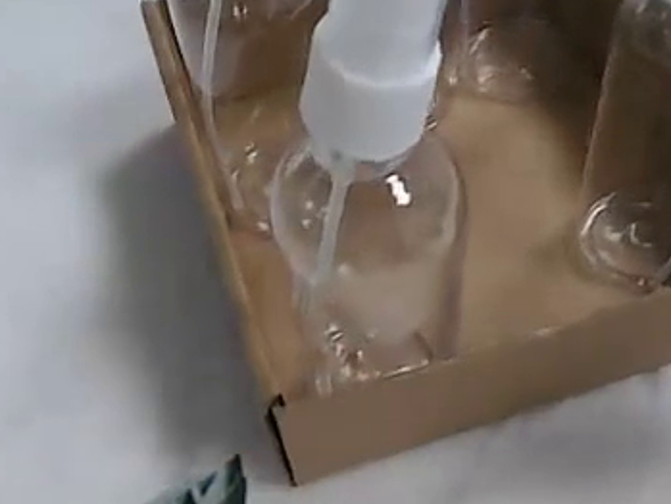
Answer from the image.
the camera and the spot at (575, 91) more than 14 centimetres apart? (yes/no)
Yes.
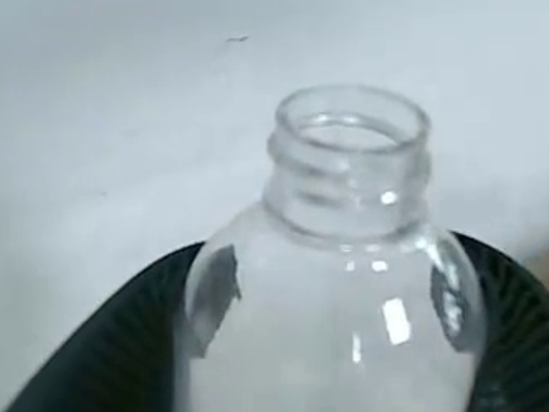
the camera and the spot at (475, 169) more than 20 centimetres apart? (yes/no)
Yes.
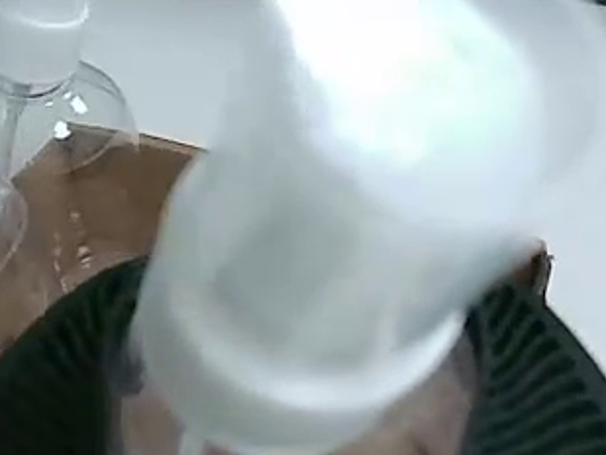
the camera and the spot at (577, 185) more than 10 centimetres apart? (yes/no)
Yes.
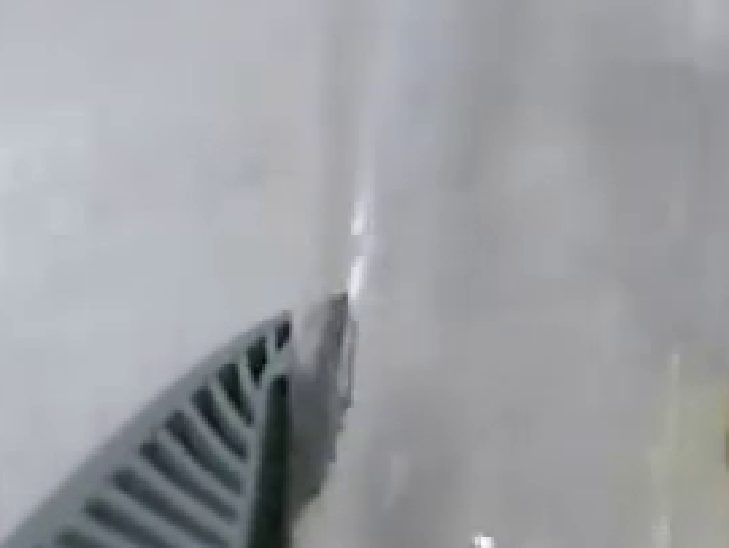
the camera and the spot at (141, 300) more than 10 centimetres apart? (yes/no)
Yes.
